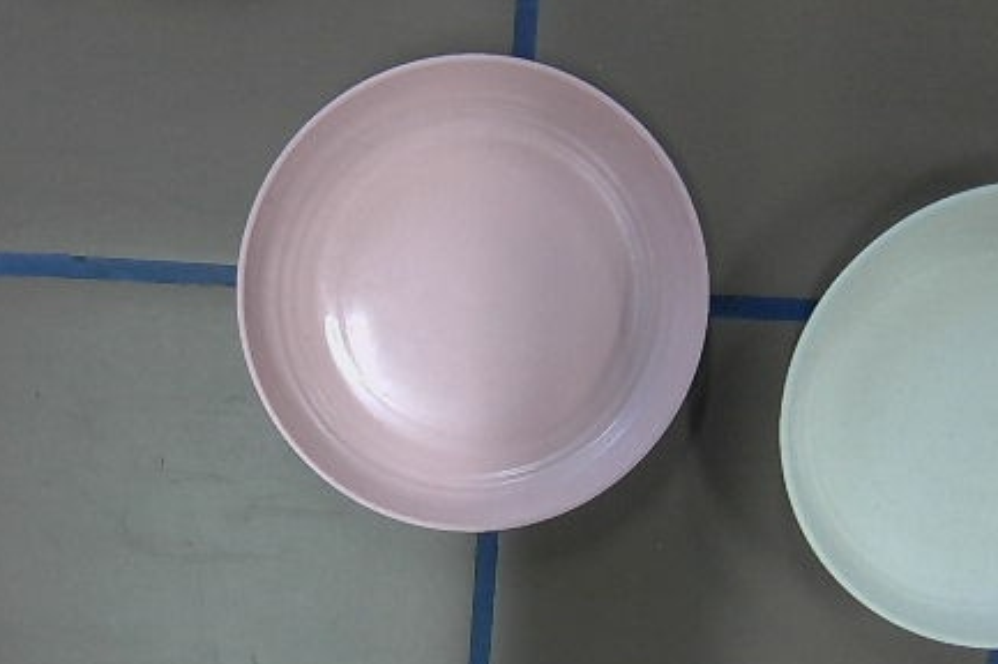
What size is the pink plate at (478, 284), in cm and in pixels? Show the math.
Physical size ≈ 20.6 cm
Opposite edges: (472, 56), (472, 529)
Size in pixels = 529 - 56 = 473 px
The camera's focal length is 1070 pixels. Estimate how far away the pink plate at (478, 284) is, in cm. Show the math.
Distance from the camera = focal length * physical size / size in pixels = 1070 * 20.6 / 473 = 46.6 cm
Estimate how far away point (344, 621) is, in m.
0.51
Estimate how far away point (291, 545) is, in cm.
50.1
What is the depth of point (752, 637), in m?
0.50
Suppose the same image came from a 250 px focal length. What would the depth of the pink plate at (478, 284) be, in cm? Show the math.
Distance from the camera = focal length * physical size / size in pixels = 250 * 20.6 / 473 = 10.9 cm
